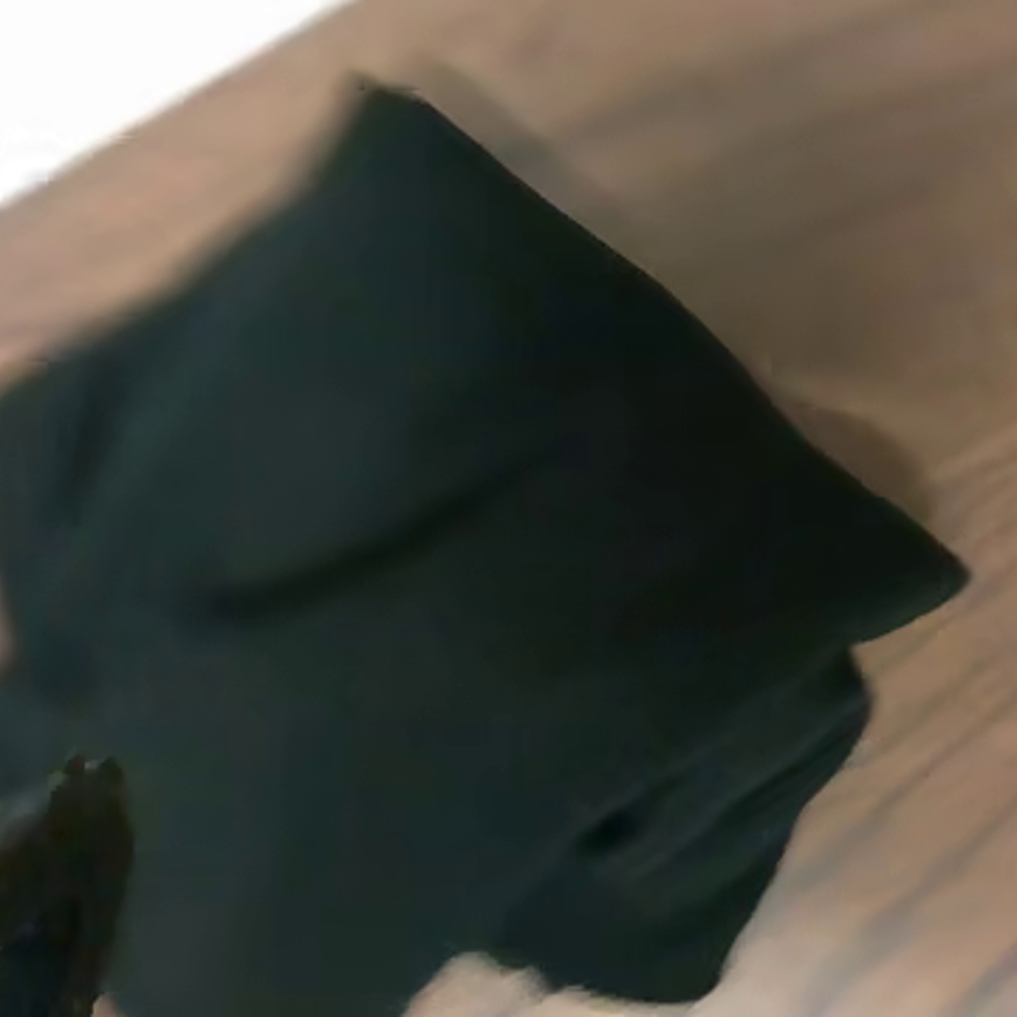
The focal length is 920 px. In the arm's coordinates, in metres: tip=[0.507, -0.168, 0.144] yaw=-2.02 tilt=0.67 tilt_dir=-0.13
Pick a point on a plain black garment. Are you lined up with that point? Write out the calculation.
Plain black garment: pixel (450, 577)
Spot straight below the gripper: (722, 757)
Gap right in the picture ≈ -0.075 m
Gap up in the picture ≈ 0.047 m
Picture right, in the arm's axes = (cos(yaw), sin(yaw)) = (cos(-2.02), sin(-2.02)) = (-0.434, -0.901)
Picture up, in the arm's axes = (-sin(yaw), cos(yaw)) = (0.901, -0.434)
Move = gap right × picture right + gap up × picture up = -0.075 × (-0.434, -0.901) + 0.047 × (0.901, -0.434) = (0.075, 0.047) m
Target = tip + move = (0.507, -0.168) + (0.075, 0.047) = (0.582, -0.121) m
Length of the move = √(0.075² + 0.047²) = 0.089 m
Lined up (within 0.02 m)? 0.089 ≥ 0.02, so no
